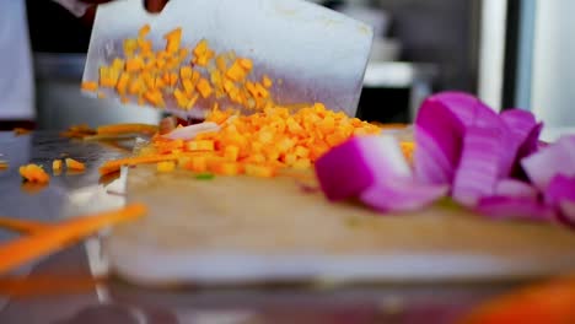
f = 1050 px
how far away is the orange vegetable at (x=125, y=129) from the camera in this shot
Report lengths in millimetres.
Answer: 937 millimetres
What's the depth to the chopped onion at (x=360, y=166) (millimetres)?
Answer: 561 millimetres
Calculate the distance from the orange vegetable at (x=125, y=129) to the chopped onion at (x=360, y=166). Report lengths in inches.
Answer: 16.5 inches
